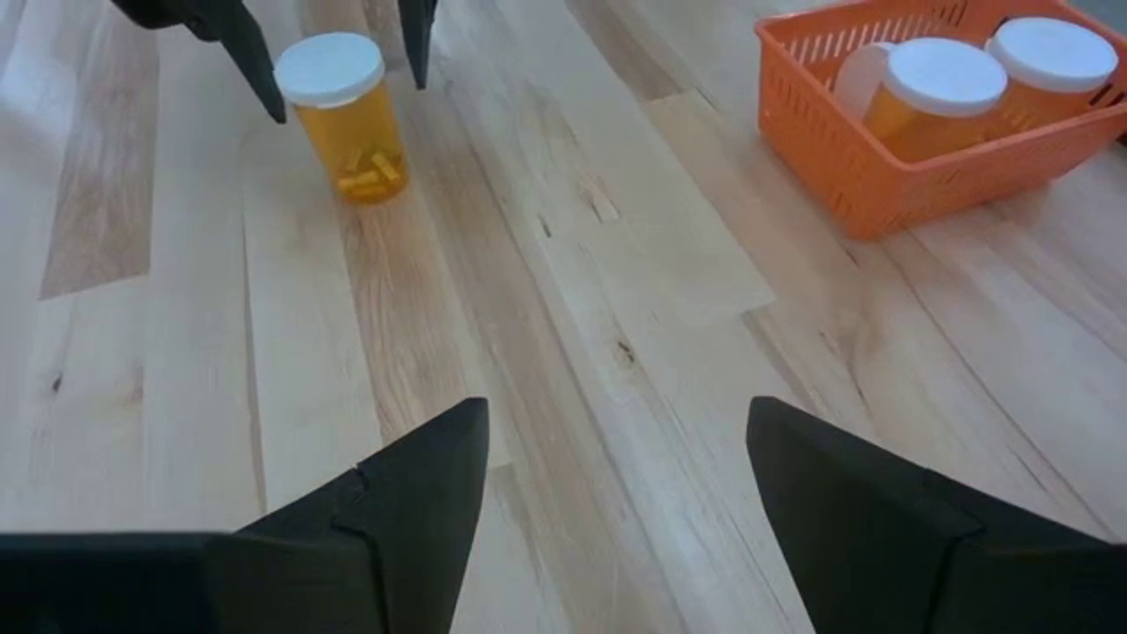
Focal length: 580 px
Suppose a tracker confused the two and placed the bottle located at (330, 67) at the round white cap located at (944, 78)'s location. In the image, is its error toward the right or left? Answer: right
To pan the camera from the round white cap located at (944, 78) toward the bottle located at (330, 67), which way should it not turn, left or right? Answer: right
